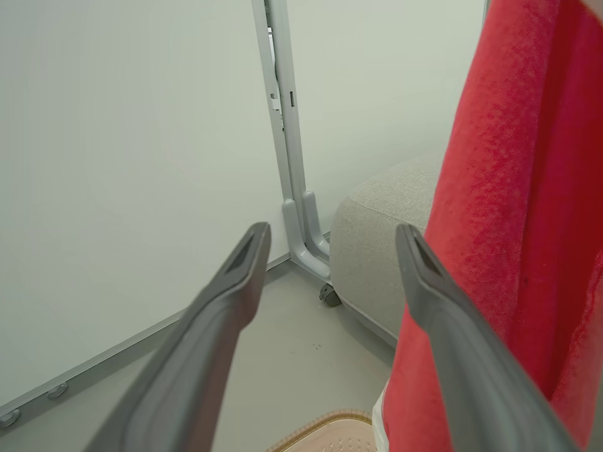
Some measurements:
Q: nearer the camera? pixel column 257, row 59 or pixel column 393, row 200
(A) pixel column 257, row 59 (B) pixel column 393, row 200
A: B
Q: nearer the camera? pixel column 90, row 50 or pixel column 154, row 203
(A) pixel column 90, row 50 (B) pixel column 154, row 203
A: A
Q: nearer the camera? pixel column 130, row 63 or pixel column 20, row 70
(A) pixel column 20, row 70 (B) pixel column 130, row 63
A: A
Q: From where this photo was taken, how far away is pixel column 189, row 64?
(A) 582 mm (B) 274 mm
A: A
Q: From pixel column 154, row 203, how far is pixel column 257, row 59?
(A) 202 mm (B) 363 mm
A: B
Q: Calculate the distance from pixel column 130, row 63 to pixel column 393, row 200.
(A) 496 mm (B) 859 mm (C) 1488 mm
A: A
